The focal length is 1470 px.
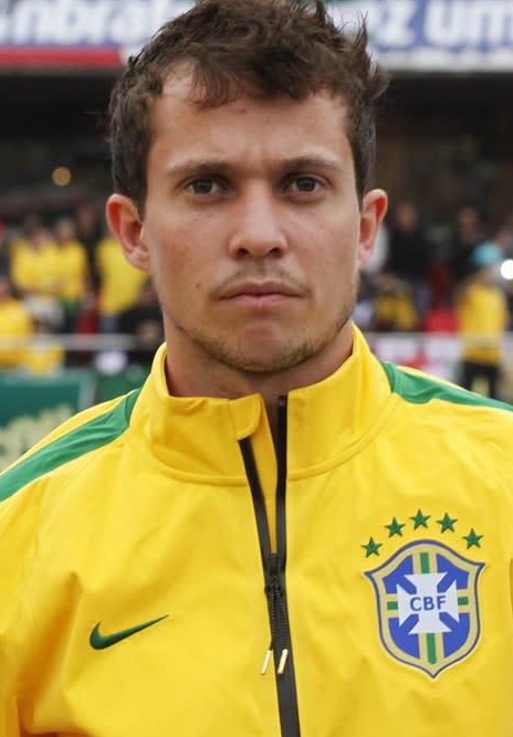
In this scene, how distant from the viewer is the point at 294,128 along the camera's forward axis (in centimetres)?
276

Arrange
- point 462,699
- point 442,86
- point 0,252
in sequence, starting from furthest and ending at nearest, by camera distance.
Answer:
point 442,86 > point 0,252 > point 462,699

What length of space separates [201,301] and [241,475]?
0.34 meters

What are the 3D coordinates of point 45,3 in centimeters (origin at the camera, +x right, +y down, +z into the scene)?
(-274, -475, 1923)

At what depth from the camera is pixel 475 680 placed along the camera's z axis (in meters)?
2.65

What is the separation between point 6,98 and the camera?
21.9 metres

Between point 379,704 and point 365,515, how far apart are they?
0.35 meters

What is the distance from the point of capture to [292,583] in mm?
2737

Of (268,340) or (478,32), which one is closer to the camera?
(268,340)

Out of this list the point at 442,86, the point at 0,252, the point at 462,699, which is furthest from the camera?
the point at 442,86

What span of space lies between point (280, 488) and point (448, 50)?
17489 mm

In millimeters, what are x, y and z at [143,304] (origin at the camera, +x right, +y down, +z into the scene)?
(-1106, -626, 14376)

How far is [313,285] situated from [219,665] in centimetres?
73

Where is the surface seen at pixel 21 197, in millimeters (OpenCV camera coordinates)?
(-3436, -2506, 21555)

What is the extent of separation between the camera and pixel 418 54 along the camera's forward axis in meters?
19.4

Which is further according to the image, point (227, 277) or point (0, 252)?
point (0, 252)

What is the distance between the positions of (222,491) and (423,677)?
52 cm

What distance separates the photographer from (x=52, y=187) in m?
22.1

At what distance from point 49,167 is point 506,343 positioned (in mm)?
11741

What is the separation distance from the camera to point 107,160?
3417 millimetres

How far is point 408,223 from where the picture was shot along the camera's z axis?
1802 cm

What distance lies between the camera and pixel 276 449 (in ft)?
9.32

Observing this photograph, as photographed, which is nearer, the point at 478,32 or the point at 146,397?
the point at 146,397
